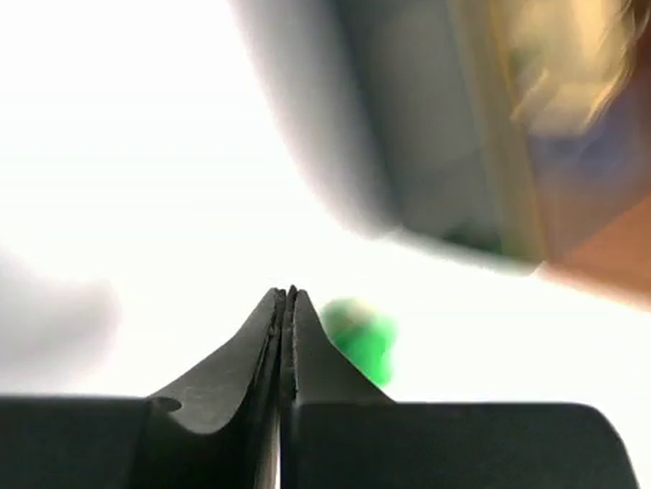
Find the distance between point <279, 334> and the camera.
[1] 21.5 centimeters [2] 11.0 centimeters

2

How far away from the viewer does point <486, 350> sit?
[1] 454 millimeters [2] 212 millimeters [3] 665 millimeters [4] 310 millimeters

4

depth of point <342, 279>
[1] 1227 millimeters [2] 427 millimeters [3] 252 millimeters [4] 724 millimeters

3

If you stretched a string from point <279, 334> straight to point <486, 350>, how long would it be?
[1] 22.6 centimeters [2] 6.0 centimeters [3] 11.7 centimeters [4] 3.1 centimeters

1

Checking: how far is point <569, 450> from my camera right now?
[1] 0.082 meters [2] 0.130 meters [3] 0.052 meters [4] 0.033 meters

4

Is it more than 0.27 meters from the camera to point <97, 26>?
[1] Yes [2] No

2

